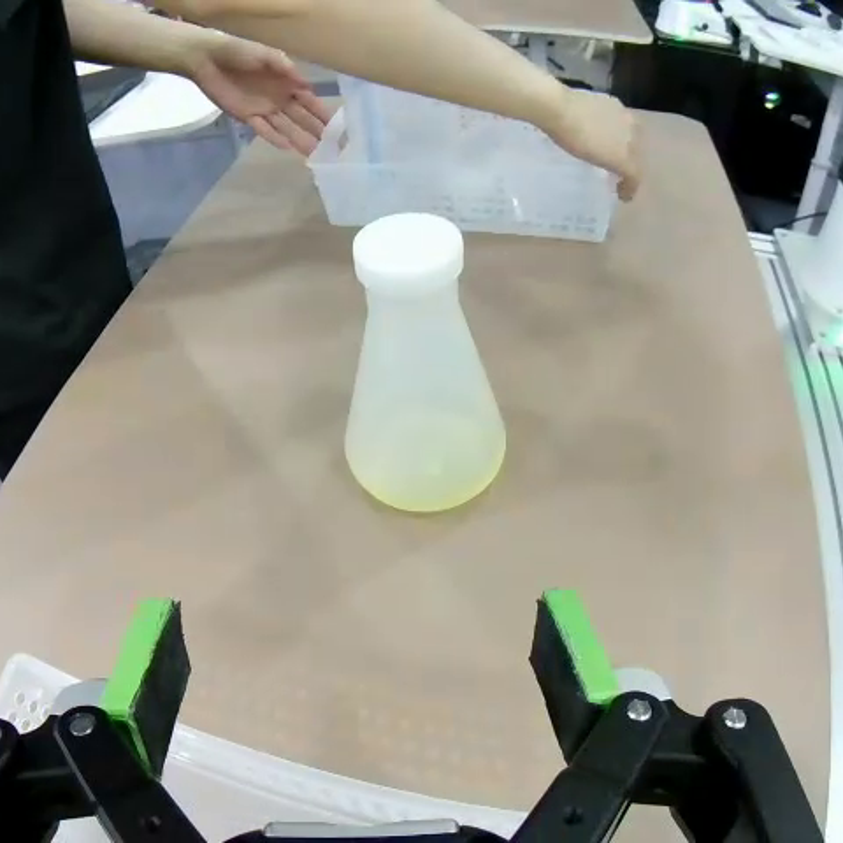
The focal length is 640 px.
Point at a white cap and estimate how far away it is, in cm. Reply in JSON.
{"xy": [406, 253], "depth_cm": 28.3}
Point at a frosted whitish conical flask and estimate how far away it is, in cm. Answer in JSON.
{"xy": [425, 431], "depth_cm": 34.9}
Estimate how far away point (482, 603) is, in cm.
34.9
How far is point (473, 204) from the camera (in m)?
0.55
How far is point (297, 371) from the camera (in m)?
0.48
